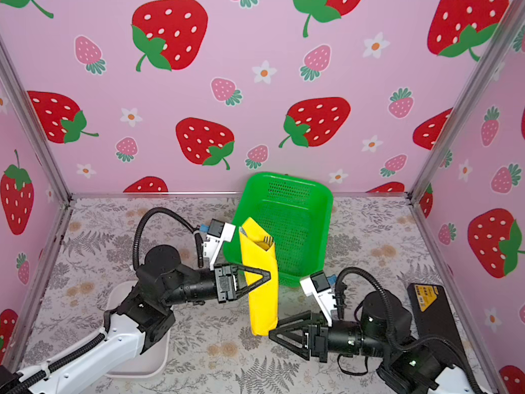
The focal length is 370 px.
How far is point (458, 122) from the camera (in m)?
1.033
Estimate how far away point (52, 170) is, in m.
1.168
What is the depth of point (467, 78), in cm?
96.8
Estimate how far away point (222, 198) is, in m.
1.242
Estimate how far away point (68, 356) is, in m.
0.489
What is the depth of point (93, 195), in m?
1.257
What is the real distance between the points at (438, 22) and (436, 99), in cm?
22.7
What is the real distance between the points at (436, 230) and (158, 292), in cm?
97.9
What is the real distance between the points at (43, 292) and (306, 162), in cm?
87.6
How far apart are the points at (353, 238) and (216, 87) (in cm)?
60.5
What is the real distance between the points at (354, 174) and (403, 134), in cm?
18.7
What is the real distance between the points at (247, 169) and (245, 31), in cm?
42.5
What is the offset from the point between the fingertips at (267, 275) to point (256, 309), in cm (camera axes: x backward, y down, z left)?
0.8, 6.0, 2.1
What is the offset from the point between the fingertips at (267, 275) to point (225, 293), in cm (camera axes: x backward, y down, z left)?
5.8, 2.3, 7.7
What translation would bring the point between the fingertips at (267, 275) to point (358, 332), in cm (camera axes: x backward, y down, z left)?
4.9, 9.0, -15.0
